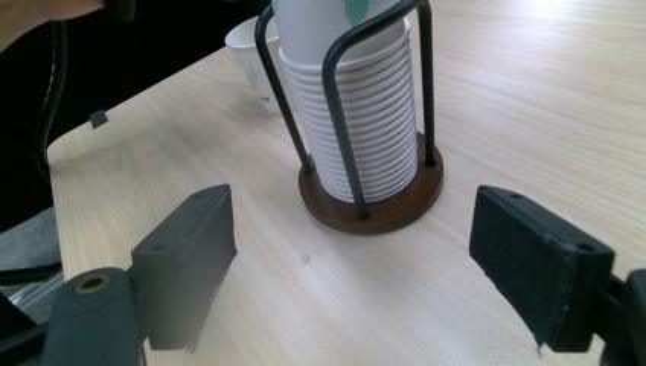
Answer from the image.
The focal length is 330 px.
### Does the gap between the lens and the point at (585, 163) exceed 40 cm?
no

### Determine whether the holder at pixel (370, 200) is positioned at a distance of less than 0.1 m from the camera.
no

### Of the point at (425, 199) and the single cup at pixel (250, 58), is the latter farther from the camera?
yes

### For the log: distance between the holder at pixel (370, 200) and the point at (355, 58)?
9.6 cm

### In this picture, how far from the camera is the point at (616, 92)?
25.2 cm

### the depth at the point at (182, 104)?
42.0 cm

